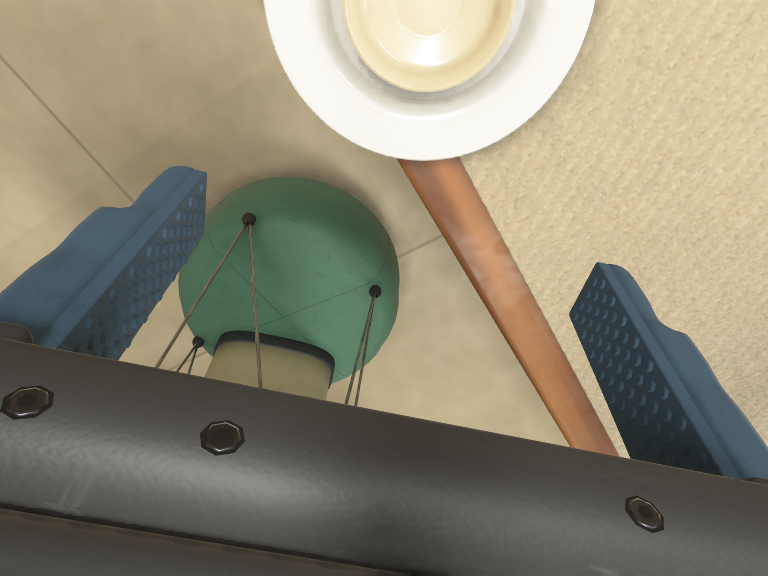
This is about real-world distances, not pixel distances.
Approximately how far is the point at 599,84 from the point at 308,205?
31.40 inches

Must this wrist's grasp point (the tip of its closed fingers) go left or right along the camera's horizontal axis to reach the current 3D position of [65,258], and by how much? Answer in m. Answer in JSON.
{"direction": "left", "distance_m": 0.063}

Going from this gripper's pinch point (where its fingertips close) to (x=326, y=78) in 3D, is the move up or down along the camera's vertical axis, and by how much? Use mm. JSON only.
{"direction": "up", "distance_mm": 153}

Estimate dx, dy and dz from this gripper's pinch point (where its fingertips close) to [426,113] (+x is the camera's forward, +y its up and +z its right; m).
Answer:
(0.279, 0.131, 0.030)

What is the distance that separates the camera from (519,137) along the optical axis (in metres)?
0.447

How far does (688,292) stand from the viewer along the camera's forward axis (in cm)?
52.5

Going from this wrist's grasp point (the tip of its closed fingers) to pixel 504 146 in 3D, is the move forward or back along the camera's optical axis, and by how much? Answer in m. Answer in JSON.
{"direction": "forward", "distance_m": 0.300}

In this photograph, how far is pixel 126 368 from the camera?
6.3 cm

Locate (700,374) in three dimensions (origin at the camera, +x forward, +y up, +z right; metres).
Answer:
(0.115, -0.019, 0.069)

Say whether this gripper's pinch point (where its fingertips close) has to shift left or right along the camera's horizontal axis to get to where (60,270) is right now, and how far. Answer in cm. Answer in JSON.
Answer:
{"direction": "left", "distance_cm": 6.2}

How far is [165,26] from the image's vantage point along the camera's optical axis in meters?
1.095

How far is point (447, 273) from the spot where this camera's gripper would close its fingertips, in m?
1.257

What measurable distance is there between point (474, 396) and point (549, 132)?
1296mm

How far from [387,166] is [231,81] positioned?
1.276 feet

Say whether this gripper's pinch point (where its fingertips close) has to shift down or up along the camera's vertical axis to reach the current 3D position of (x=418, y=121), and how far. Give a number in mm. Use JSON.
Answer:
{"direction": "up", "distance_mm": 125}

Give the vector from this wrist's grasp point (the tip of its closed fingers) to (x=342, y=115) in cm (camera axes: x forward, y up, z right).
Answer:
(27.8, 12.9, -3.9)

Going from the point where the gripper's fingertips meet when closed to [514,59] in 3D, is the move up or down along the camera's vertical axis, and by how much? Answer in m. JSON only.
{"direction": "up", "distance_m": 0.164}

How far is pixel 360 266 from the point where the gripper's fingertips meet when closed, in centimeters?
100.0

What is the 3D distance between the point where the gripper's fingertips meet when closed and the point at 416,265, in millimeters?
1241

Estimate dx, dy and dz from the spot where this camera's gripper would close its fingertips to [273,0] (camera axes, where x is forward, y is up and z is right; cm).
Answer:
(23.4, 19.9, -8.6)
